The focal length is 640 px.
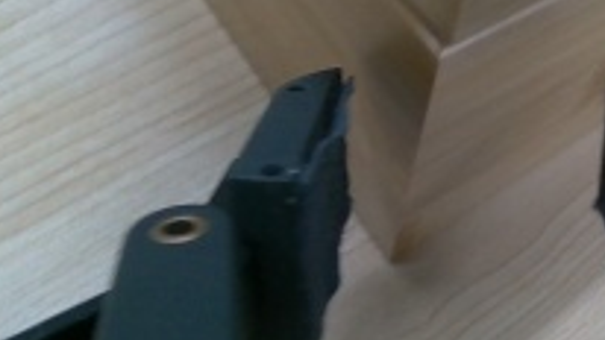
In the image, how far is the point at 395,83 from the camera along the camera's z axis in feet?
0.302

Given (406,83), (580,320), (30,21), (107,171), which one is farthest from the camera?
(30,21)

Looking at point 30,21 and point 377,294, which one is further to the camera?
point 30,21

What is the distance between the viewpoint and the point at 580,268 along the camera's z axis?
0.141 metres

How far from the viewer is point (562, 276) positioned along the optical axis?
140mm

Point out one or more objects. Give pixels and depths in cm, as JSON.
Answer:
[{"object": "wooden box", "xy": [439, 36], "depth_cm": 7.8}]

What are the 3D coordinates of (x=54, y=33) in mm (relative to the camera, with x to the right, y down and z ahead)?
(-65, -37, 179)

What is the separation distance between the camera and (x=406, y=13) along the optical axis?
80mm

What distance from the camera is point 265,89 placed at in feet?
0.548

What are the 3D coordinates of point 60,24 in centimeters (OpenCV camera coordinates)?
(-6.4, -3.9, 18.0)

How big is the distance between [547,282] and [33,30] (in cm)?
14.6

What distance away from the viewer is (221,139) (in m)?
0.162

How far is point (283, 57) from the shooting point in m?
0.138

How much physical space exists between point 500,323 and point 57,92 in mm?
121

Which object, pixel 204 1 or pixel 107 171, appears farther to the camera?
pixel 204 1

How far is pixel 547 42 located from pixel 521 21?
0.012 m

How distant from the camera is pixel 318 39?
0.366 ft
